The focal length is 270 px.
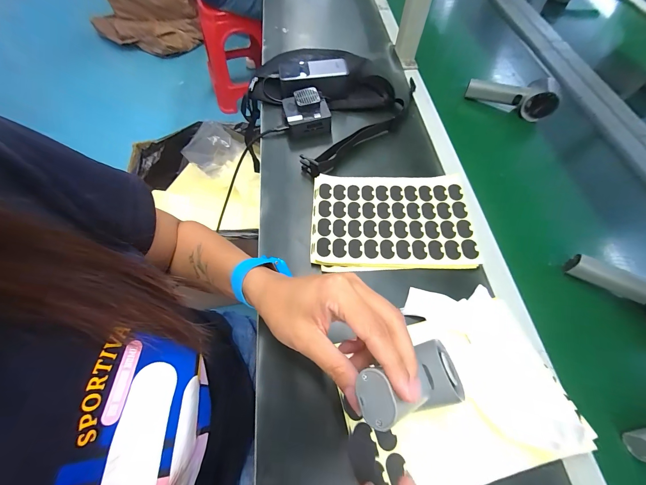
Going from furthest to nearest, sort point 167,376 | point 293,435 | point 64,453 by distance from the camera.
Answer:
point 293,435, point 167,376, point 64,453

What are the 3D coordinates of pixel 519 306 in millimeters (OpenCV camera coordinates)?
(243, 79, 336)

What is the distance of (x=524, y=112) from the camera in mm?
522

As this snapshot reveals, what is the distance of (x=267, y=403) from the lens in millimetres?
313

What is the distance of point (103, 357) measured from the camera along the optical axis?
7.08 inches

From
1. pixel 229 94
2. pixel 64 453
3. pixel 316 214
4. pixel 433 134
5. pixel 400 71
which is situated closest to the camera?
pixel 64 453

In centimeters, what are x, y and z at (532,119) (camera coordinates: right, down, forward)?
(40.1, -23.5, 52.0)

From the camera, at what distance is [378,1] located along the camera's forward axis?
0.76 metres

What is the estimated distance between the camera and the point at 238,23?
4.339 ft

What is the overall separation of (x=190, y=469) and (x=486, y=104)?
27.95 inches

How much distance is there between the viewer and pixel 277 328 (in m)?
0.20

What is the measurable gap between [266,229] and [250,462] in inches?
12.59

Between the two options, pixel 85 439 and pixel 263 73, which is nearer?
pixel 85 439

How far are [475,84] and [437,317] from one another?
18.50 inches

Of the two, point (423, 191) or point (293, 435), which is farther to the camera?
point (423, 191)

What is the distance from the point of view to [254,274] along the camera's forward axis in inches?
9.66

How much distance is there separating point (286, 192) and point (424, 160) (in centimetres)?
23.5

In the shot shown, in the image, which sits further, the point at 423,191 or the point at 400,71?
the point at 400,71

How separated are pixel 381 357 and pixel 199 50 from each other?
254.8 cm

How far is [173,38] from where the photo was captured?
198.2 cm

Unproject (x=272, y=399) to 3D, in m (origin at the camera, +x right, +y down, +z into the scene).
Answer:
(-0.059, 0.182, 0.316)

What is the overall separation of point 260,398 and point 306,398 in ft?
0.17

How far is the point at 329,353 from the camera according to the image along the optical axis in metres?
0.19
